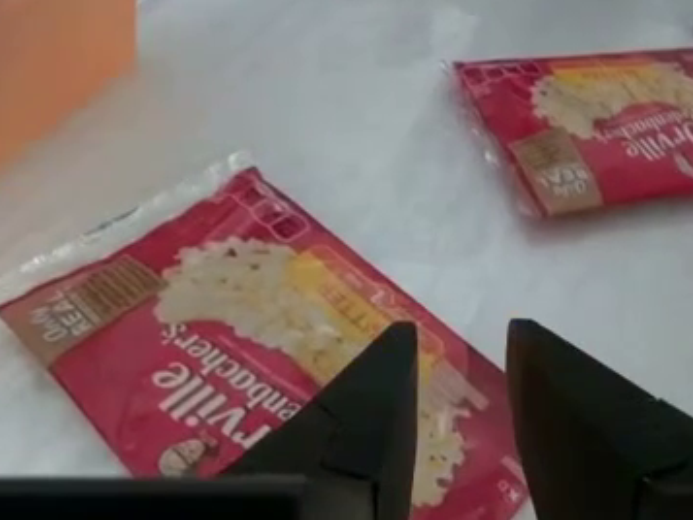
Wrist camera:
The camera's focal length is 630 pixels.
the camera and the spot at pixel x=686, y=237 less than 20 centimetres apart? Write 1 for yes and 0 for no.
0
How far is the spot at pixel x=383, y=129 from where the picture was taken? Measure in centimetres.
29.7 centimetres
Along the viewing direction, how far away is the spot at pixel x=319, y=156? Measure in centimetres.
28.3 centimetres
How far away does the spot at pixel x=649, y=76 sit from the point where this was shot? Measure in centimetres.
31.6 centimetres
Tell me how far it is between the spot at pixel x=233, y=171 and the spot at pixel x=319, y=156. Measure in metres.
0.041 metres
